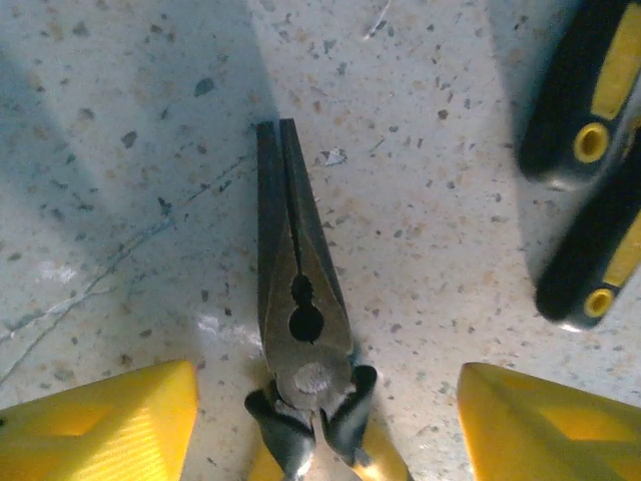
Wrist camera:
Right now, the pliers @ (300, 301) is 2.2 centimeters from the gripper tips.
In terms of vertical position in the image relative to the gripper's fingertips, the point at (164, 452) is further down.
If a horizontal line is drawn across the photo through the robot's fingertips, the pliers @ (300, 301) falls above it.
